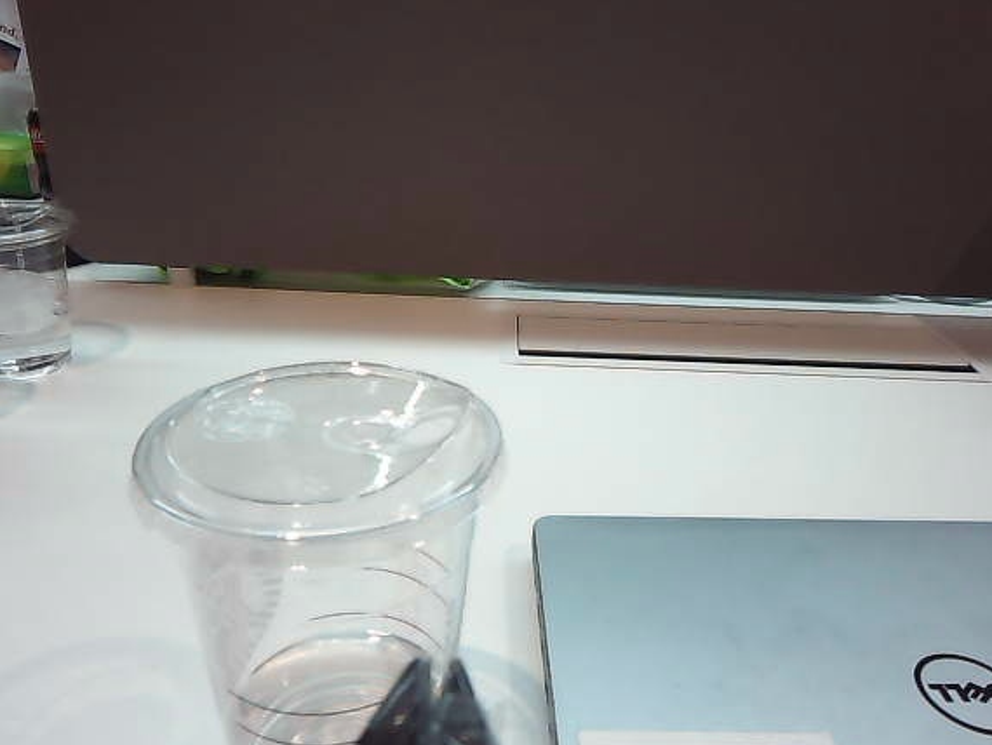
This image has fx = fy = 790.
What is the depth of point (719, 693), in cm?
29.6
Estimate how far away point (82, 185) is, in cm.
70.2
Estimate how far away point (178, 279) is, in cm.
74.7
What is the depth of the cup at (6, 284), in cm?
53.9
